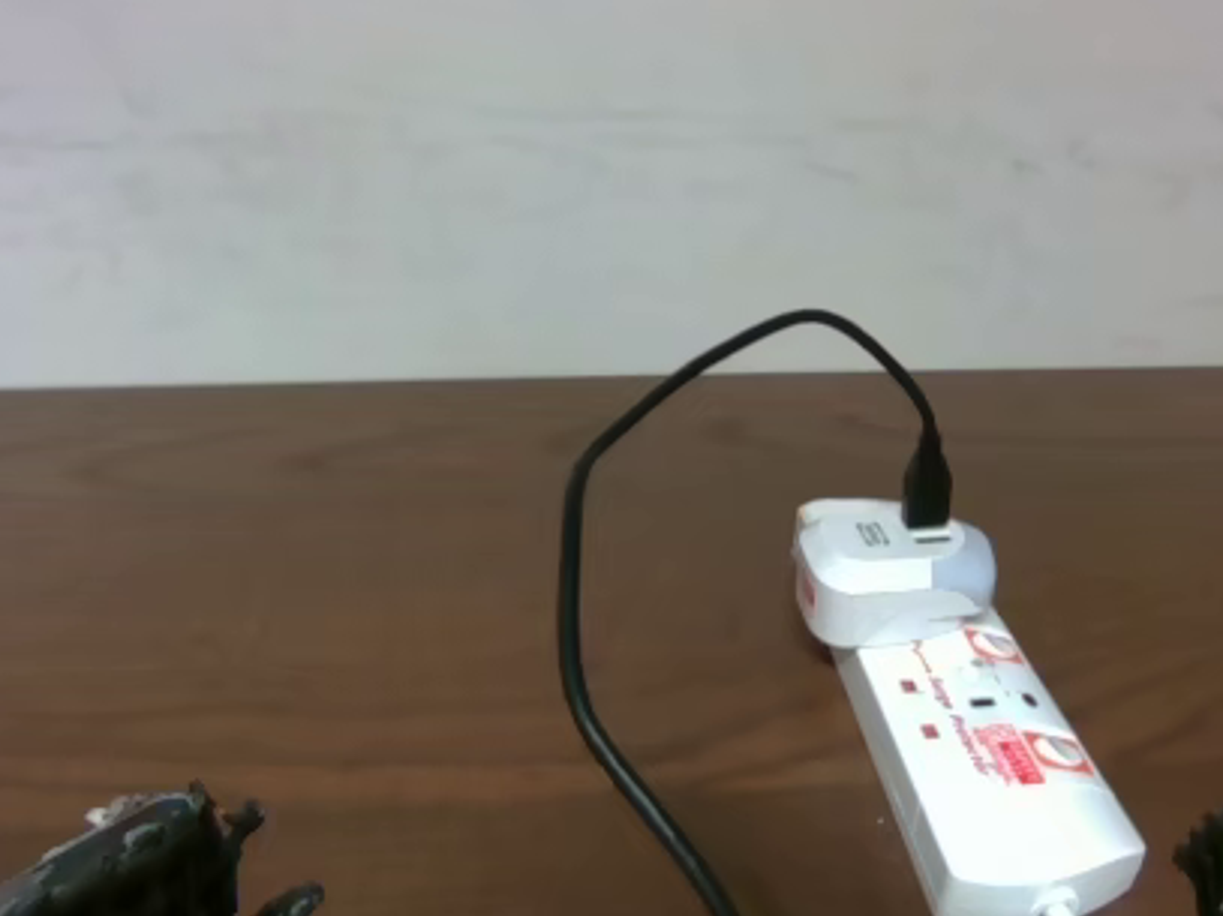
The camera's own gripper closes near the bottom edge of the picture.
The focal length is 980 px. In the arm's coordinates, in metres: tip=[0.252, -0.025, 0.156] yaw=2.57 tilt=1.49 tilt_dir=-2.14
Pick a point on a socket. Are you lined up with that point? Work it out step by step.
Socket: pixel (981, 740)
Going straight down, the gripper lands: below the picture
Error right in the picture ≈ 0.085 m
Error up in the picture ≈ 0.164 m
Picture right, in the arm's axes = (cos(yaw), sin(yaw)) = (cos(2.57), sin(2.57)) = (-0.841, 0.541)
Picture up, in the arm's axes = (-sin(yaw), cos(yaw)) = (-0.541, -0.841)
Move = error right × picture right + error up × picture up = 0.085 × (-0.841, 0.541) + 0.164 × (-0.541, -0.841) = (-0.160, -0.092) m
Goal = tip + move = (0.252, -0.025) + (-0.160, -0.092) = (0.092, -0.117) m
Length of the move = √((-0.160)² + (-0.092)²) = 0.185 m
Lined up (within 0.02 m)? 0.185 ≥ 0.02, so no
